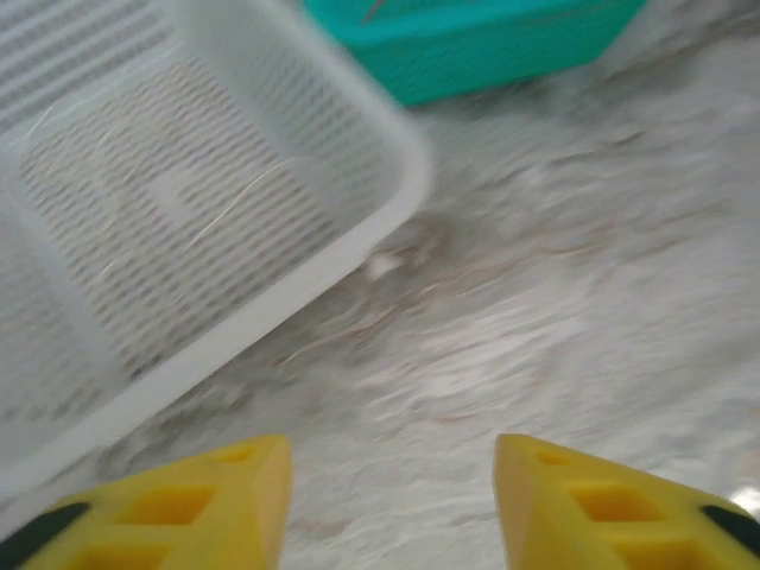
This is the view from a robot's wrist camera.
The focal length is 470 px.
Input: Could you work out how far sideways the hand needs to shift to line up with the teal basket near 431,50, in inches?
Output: Right by 1.0 inches
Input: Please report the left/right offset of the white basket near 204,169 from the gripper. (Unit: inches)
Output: Left by 5.7 inches
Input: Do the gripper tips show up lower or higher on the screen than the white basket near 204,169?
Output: Lower
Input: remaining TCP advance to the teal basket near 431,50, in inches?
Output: 10.7 inches
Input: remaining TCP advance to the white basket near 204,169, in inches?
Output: 11.6 inches
